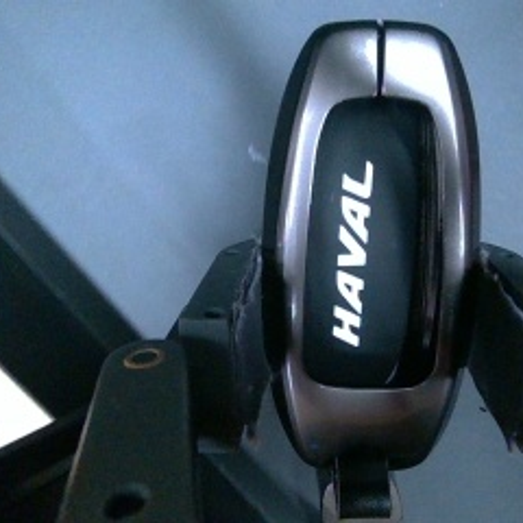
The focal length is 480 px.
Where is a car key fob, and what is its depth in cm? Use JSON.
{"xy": [373, 221], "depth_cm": 7.8}
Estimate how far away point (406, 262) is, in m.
0.080
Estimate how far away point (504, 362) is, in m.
0.075
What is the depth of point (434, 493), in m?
0.134
